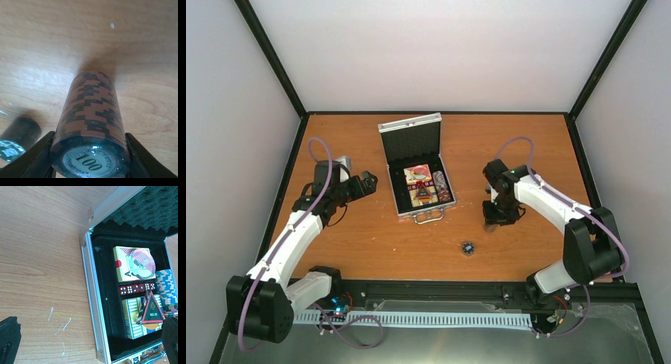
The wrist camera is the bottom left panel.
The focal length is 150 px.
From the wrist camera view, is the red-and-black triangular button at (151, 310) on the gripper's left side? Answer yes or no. no
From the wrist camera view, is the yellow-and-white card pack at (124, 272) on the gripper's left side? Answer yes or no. no
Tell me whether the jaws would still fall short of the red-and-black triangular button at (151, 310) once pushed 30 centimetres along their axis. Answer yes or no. no
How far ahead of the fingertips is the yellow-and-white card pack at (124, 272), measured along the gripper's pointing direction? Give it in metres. The yellow-and-white card pack at (124, 272): 0.174 metres.
